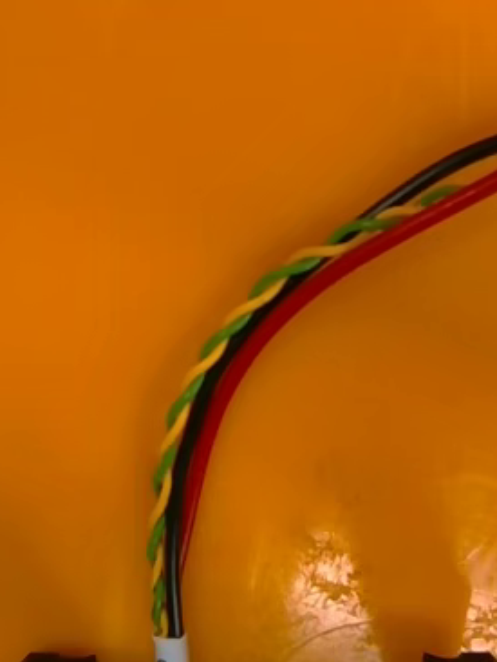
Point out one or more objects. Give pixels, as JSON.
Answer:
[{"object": "cables", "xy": [277, 286]}]

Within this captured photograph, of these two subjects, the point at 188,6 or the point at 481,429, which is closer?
the point at 188,6

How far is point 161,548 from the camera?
0.093 meters

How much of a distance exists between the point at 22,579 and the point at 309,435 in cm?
4.3

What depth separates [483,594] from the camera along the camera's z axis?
0.329ft

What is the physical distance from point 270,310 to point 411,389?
2.1 centimetres

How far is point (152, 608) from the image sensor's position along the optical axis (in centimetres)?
9.8

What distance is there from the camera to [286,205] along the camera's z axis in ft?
0.254

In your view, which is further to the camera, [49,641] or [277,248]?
[49,641]

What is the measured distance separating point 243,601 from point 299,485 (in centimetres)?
2.0

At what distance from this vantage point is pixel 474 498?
0.308 feet

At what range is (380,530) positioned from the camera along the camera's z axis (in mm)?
95

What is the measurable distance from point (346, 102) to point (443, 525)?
57mm

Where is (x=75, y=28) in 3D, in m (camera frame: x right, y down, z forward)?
(-0.017, -0.030, 0.070)

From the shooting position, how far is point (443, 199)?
77 mm

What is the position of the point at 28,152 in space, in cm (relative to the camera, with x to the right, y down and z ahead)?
(-2.3, -1.8, 7.4)

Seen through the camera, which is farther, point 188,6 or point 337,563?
point 337,563

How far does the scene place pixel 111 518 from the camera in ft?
0.303
